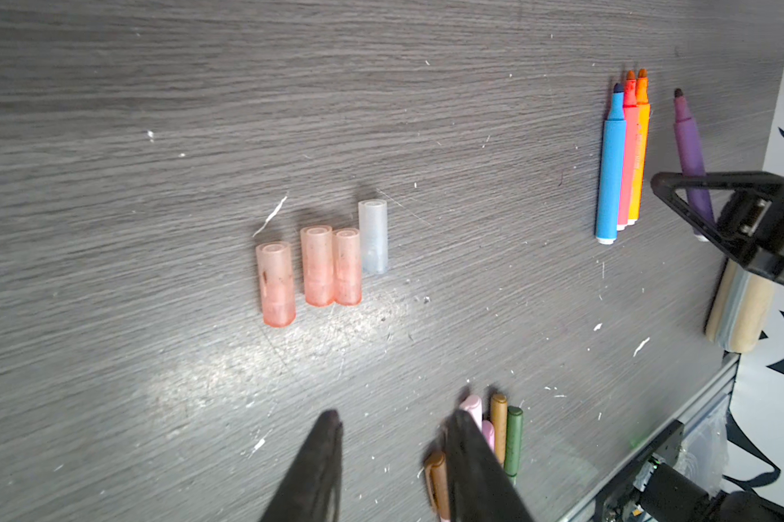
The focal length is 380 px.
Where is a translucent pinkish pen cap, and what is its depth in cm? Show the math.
Pixel: (274, 254)
Edges: (272, 242), (281, 327)
Size in the image = sqrt((281 - 272)^2 + (327 - 242)^2) = 85 px
Real size ≈ 4.2 cm
Depth = focal length * real size / size in the image = 380 * 4.2 / 85 = 18.8 cm
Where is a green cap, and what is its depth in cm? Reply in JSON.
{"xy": [515, 416], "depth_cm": 29.9}
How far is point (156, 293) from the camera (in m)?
0.161
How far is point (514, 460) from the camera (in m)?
0.311
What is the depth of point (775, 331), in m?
0.603
